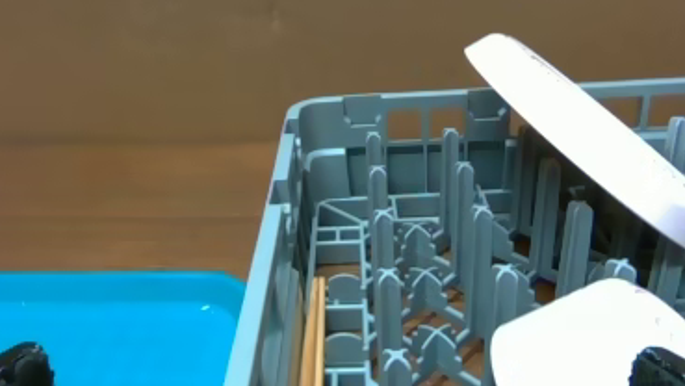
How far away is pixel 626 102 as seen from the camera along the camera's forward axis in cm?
47.3

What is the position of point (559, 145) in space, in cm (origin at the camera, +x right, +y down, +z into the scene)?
(10.2, -2.3, 28.3)

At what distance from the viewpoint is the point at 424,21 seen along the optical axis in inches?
22.43

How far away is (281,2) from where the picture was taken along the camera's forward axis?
57.5 centimetres

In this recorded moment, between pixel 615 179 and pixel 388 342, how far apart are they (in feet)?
0.500

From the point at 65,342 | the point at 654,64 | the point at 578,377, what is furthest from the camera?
the point at 654,64

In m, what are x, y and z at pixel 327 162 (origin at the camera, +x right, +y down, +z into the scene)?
(-0.011, -0.025, 0.472)

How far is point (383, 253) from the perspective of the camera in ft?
1.308

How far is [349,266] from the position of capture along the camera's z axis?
1.440 ft

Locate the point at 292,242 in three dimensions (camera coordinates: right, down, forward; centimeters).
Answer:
(-2.7, 2.6, 33.1)

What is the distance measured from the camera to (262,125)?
63.9 cm

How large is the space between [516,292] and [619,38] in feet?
1.254

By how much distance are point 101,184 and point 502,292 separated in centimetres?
43.6

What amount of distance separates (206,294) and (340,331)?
0.099 meters

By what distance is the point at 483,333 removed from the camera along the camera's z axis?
355 mm

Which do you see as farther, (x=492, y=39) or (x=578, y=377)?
(x=492, y=39)

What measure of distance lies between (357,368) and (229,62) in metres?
0.381

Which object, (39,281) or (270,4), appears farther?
(270,4)

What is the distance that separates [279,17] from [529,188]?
0.301 meters

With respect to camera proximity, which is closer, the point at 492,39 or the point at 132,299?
the point at 492,39

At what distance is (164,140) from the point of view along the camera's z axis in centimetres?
66.1

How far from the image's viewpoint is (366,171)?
477 millimetres

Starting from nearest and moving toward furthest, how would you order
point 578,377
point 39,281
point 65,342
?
point 578,377 → point 65,342 → point 39,281
